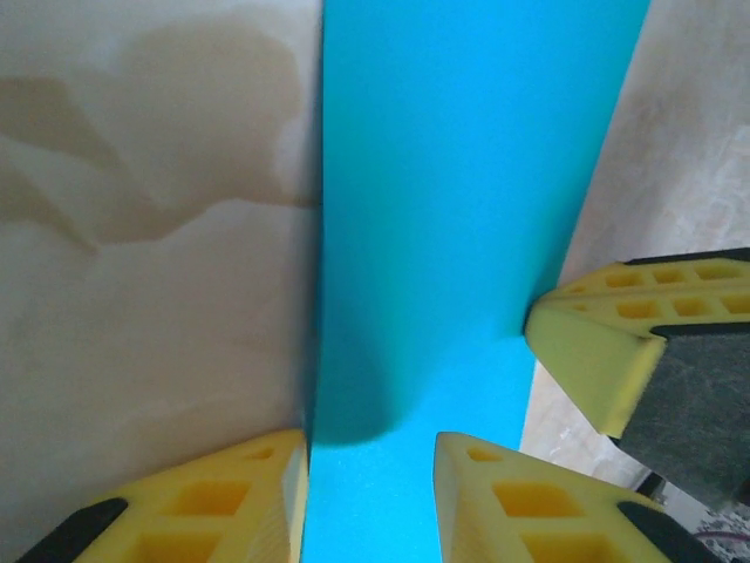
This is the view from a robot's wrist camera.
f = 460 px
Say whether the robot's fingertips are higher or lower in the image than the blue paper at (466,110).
Lower
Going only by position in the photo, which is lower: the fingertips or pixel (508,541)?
Pixel (508,541)
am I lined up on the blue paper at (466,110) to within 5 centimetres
Nope
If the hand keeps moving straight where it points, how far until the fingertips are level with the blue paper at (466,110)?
Around 1.3 inches
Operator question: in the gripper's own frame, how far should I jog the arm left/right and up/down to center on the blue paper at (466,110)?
Right by 0.8 inches, up by 2.5 inches
